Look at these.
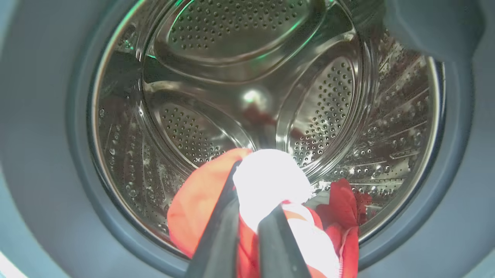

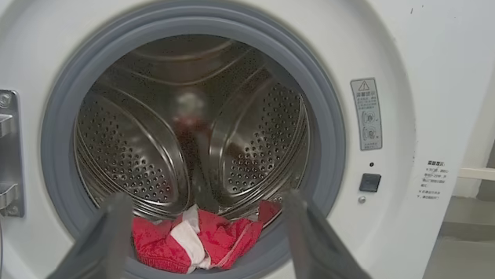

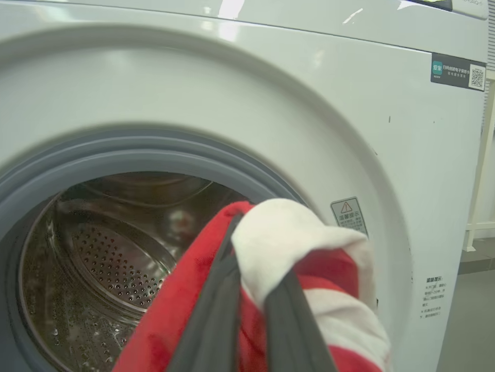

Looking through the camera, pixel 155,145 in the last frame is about 18.1 centimeters away.
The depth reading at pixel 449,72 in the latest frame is 19.0 centimeters.
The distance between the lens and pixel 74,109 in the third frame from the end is 15.0 centimeters.
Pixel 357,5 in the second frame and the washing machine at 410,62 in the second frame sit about 8.0 centimeters from each other.
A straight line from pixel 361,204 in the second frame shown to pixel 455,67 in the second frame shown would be 17.8 centimeters long.
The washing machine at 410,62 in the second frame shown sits 41.1 centimeters from the camera.
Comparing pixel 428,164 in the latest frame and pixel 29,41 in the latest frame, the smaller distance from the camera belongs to pixel 29,41 in the latest frame.
